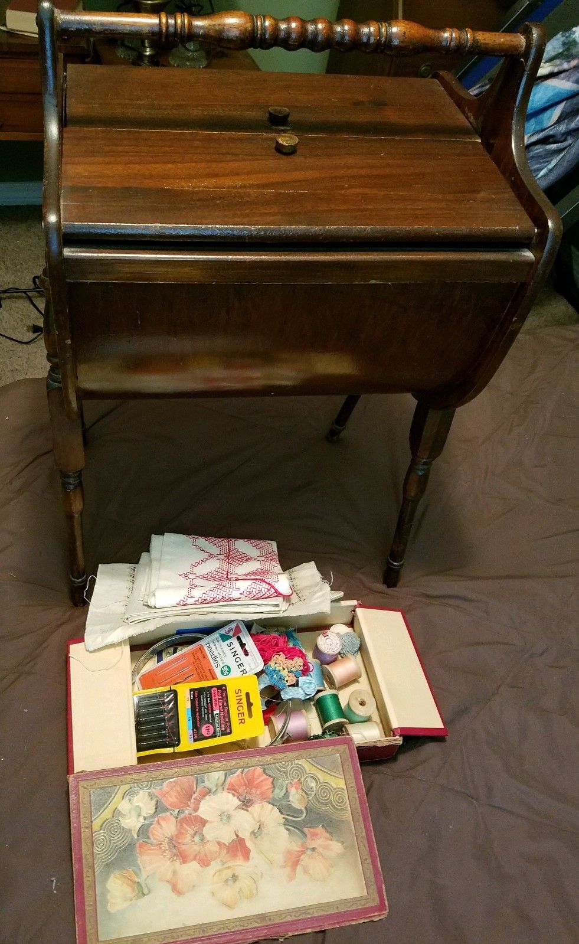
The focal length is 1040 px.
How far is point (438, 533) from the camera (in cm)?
121.1
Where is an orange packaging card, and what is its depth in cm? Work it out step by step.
Location: (208, 660)
Opposite edges: (138, 680), (255, 646)
Apparent span = √((255 - 138)² + (680 - 646)²) = 122 px
True span ≈ 11.7 cm
Distance from the camera = focal length · true span / apparent span = 1040 · 11.7 / 122 = 99.7 cm
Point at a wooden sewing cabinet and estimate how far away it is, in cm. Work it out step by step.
Location: (285, 228)
Opposite edges: (49, 247), (553, 214)
Apparent span = √((553 - 49)² + (247 - 214)²) = 505 px
True span ≈ 41.1 cm
Distance from the camera = focal length · true span / apparent span = 1040 · 41.1 / 505 = 84.6 cm
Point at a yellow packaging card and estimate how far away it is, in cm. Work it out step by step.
Location: (200, 715)
Opposite edges: (137, 728), (259, 704)
Apparent span = √((259 - 137)² + (728 - 704)²) = 124 px
True span ≈ 11.6 cm
Distance from the camera = focal length · true span / apparent span = 1040 · 11.6 / 124 = 97.3 cm
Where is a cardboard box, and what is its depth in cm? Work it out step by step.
Location: (376, 665)
Opposite edges: (68, 713), (427, 679)
Apparent span = √((427 - 68)² + (713 - 679)²) = 361 px
True span ≈ 34.3 cm
Distance from the camera = focal length · true span / apparent span = 1040 · 34.3 / 361 = 98.8 cm
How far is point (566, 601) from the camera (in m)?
1.153
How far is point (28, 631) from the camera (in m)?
1.041
